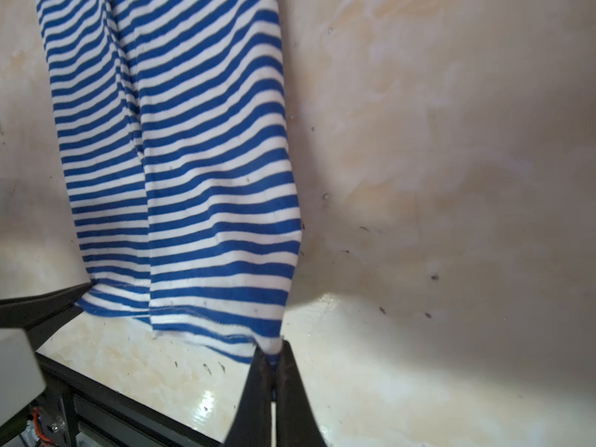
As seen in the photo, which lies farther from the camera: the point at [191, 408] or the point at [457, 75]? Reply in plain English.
The point at [191, 408] is the more distant one.
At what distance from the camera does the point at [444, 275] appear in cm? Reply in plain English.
10.7 cm.
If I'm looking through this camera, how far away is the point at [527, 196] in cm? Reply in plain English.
Its depth is about 9.4 cm.
